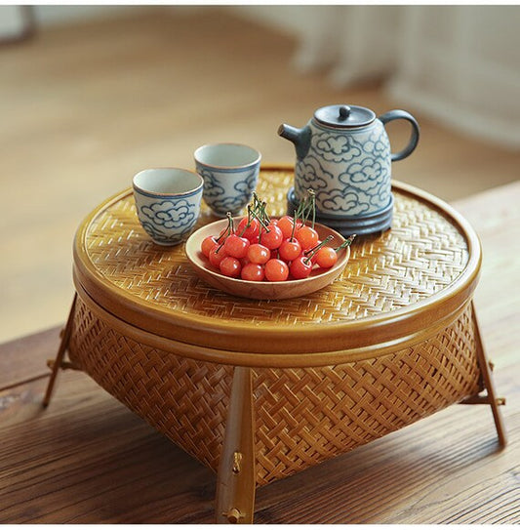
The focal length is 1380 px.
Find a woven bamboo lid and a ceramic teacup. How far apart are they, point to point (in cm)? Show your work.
Woven bamboo lid: pixel (308, 325), depth ≈ 115.9 cm
Ceramic teacup: pixel (168, 203), depth ≈ 126.8 cm
Gap across the image ≈ 16.5 cm
Depth gap = 126.8 - 115.9 = 10.9 cm
Straight-line distance = √(gap across the image² + depth gap²) = √(16.5² + 10.9²) = 19.8 cm
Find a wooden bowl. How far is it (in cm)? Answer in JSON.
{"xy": [263, 287], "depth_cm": 118.4}
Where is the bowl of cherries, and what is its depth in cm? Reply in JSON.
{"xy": [269, 253], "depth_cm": 120.2}
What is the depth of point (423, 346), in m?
1.219
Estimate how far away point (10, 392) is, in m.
1.418
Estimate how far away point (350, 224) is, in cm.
130.4
